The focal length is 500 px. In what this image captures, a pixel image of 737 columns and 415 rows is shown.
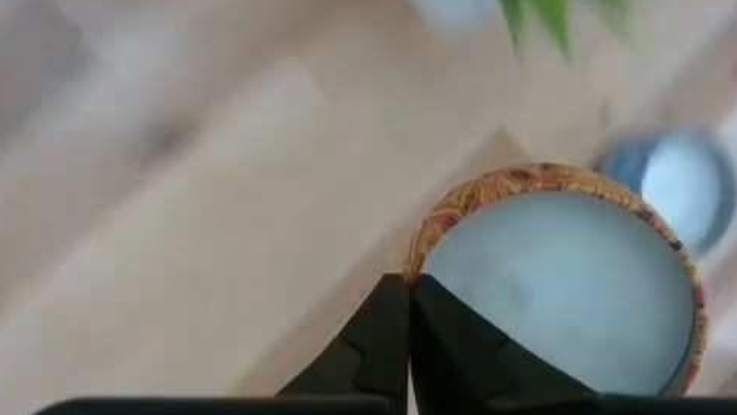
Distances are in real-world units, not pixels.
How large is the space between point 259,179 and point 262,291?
4.9 cm

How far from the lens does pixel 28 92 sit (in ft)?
0.617

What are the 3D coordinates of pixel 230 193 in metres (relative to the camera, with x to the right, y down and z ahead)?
(-0.059, -0.006, 0.210)

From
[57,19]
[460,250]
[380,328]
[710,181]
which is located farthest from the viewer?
[710,181]

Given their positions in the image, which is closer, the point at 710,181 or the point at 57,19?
the point at 57,19

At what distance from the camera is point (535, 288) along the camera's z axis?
117mm

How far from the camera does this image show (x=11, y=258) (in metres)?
0.189

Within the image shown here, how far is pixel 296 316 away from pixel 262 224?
1.73 inches

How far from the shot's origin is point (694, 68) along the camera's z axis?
0.273 meters

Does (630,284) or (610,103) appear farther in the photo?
(610,103)

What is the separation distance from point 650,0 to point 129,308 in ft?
0.973

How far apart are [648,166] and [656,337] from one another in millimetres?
135

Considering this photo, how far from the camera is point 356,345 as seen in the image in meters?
0.071

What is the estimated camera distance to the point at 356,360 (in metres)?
0.066

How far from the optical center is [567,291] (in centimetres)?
11.7

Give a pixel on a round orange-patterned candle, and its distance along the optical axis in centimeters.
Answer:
(567, 294), 11.7 centimeters

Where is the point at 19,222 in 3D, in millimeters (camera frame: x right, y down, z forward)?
(-136, 6, 189)

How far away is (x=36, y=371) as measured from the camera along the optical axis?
7.62 inches
